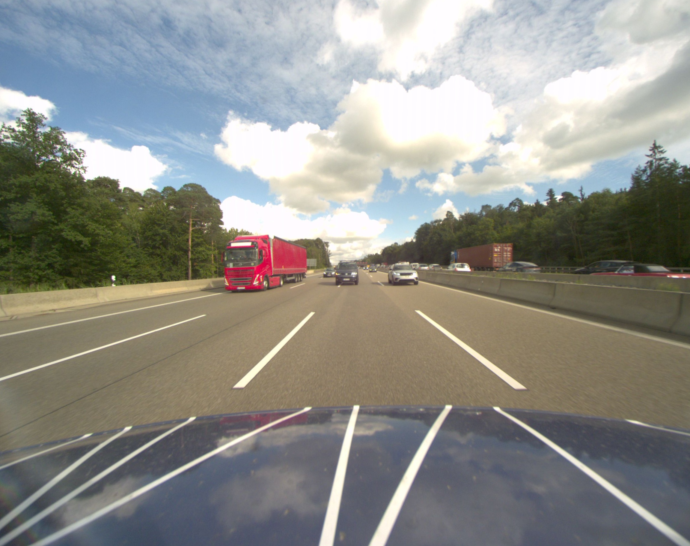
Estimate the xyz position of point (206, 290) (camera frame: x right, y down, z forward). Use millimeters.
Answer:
(-10845, 1349, 21962)

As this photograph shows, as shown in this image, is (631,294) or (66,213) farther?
(66,213)

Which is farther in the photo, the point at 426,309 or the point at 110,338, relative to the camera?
the point at 426,309

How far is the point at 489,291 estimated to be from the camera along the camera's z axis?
1304 centimetres

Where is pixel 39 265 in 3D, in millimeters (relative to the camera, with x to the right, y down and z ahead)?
(-34702, -919, 32706)

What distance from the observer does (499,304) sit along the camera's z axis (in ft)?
34.3

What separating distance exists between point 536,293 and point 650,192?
5540cm

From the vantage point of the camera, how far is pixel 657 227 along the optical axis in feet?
140

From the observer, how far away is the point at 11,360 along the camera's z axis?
572cm

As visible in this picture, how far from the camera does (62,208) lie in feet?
108

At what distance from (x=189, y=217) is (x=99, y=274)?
19180mm

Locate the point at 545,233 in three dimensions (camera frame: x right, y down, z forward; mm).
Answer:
(46358, -9141, 60588)

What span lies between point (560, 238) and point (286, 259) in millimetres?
66209

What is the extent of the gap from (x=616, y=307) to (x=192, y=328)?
1141cm

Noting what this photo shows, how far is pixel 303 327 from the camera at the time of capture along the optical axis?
7.79 meters

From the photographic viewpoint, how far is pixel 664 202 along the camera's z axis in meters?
40.1

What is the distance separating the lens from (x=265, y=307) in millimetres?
12092

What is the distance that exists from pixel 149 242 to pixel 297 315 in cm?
5923

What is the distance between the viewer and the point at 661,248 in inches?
1612

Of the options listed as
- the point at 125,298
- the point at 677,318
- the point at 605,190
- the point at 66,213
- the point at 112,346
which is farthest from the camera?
the point at 605,190

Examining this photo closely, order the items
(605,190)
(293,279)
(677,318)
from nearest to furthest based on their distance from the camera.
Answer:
(677,318)
(293,279)
(605,190)

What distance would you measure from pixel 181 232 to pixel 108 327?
187 feet

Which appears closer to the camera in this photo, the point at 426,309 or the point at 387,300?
the point at 426,309
